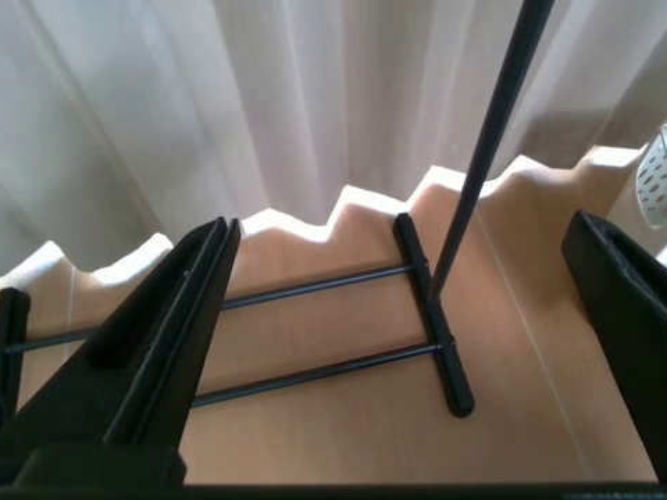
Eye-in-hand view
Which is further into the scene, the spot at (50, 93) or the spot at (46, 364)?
spot at (46, 364)
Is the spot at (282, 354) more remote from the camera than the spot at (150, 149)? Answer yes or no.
yes
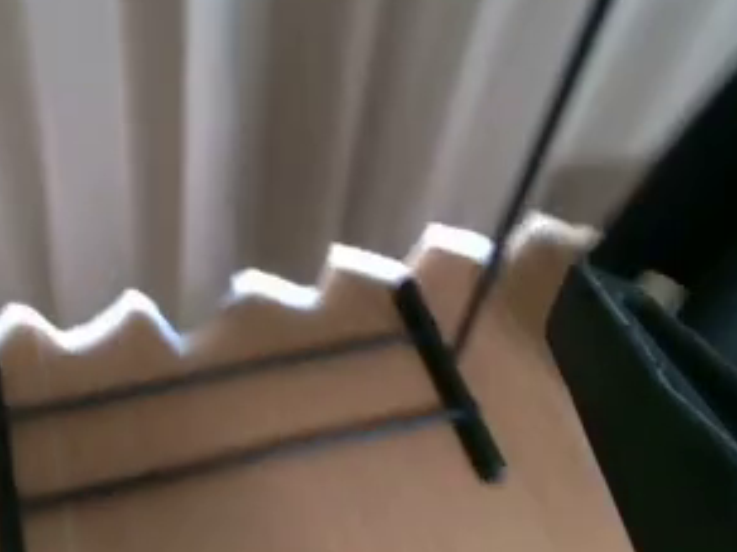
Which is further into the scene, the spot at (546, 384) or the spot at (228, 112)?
spot at (546, 384)
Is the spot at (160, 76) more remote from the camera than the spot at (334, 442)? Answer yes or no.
no
